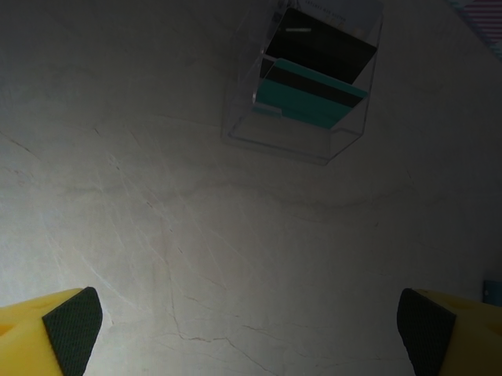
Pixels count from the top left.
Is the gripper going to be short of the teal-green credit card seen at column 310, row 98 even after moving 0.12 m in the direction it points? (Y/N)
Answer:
Y
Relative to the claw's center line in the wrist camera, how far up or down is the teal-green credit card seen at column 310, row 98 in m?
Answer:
up: 0.031 m
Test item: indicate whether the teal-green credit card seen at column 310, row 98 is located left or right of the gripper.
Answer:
right
